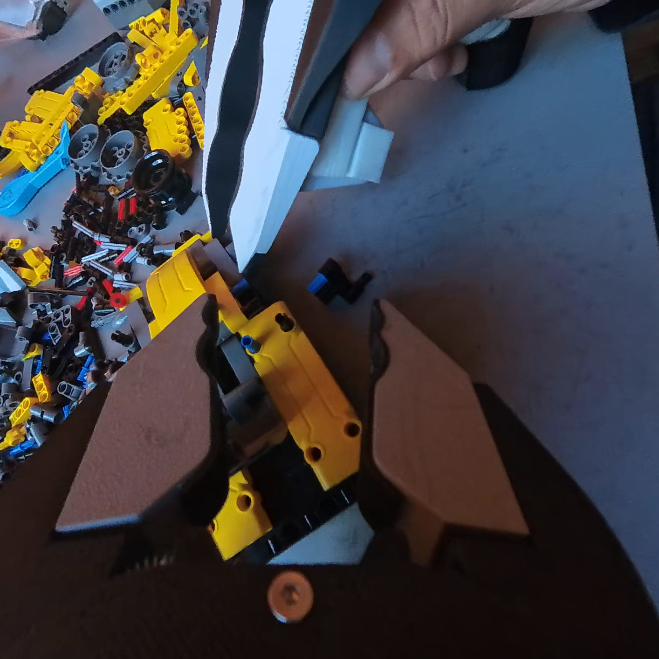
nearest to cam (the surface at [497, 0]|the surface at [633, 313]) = the surface at [497, 0]
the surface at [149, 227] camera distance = 233 millimetres
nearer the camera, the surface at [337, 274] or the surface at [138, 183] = the surface at [337, 274]
